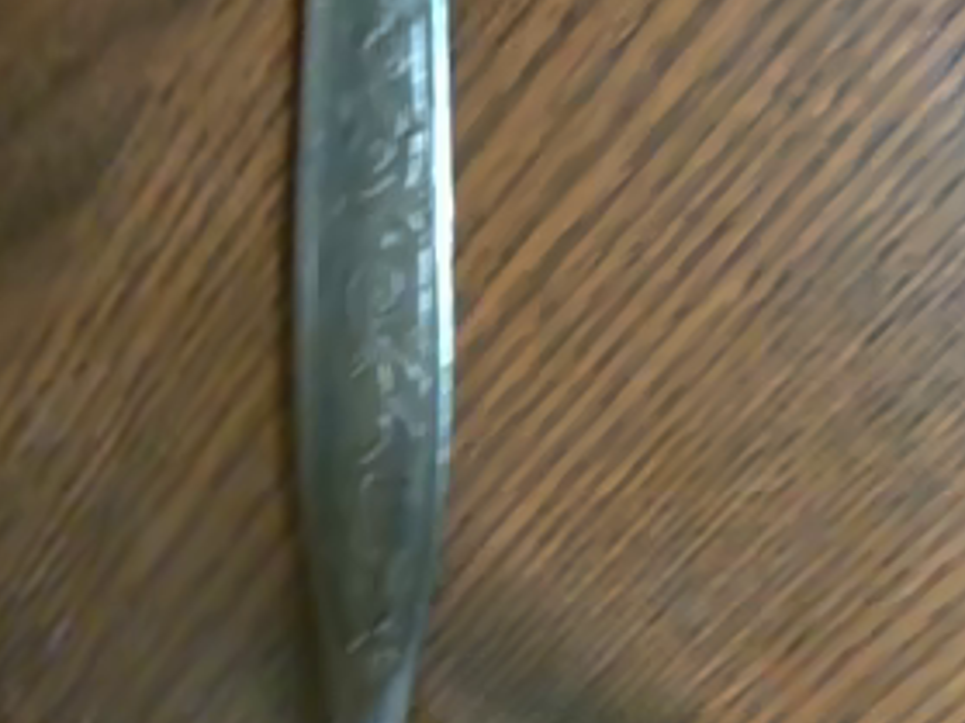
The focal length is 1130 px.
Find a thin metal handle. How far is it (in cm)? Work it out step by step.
Position in the image: (375, 202)
Opposite edges: (299, 294), (451, 294)
Apparent size = 451 - 299 = 152 px
Physical size: about 1.1 cm
Depth = focal length * physical size / apparent size = 1130 * 1.1 / 152 = 8.2 cm
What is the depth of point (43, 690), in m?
0.097
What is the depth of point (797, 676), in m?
0.094
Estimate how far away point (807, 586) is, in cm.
9.1
